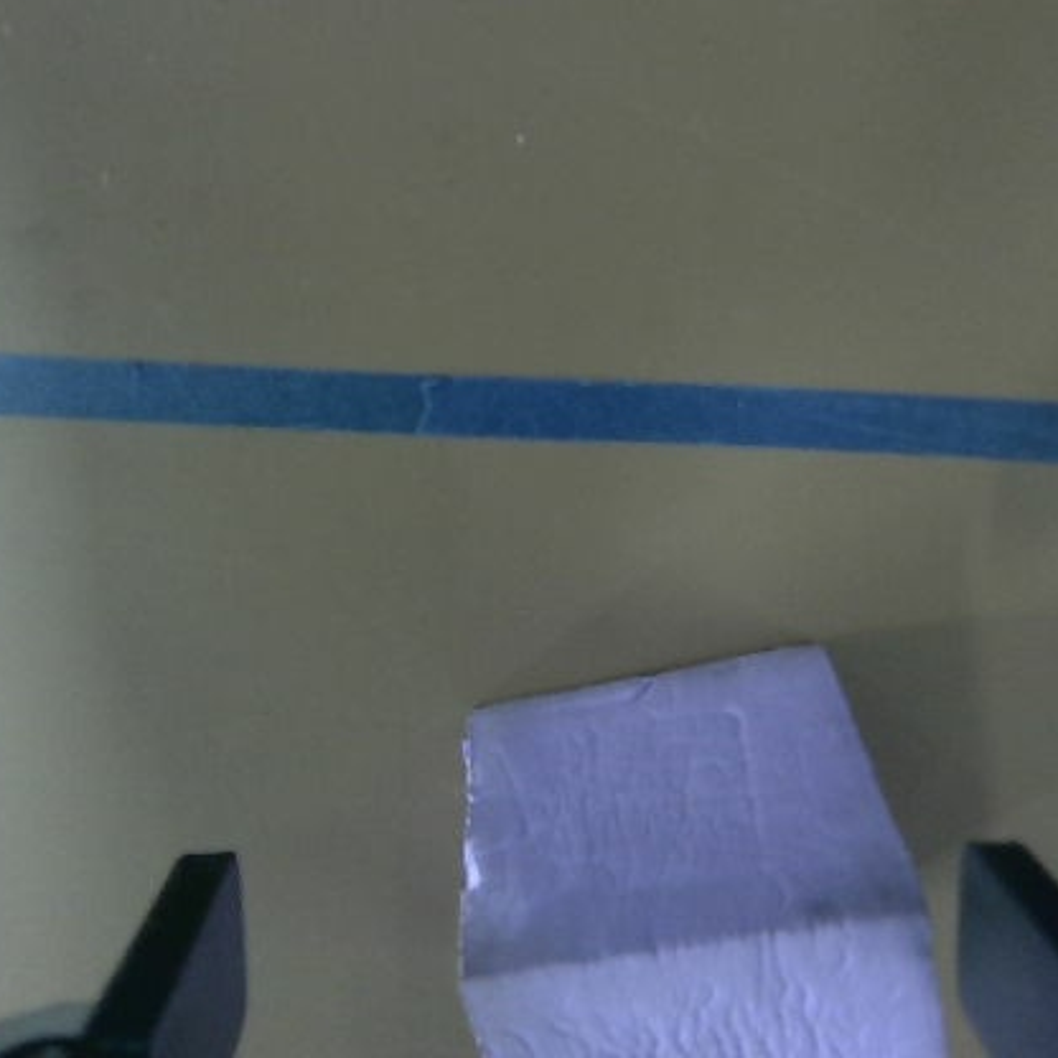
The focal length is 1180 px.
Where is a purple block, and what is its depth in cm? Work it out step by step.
Pixel: (693, 878)
Edge pixels: (466, 853), (906, 853)
Size in pixels = 906 − 466 = 440 px
Physical size ≈ 6.1 cm
Depth = focal length × physical size / size in pixels = 1180 × 6.1 / 440 = 16.4 cm
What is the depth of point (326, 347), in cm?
17.8
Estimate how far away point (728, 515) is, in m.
0.189
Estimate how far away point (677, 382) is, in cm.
18.0
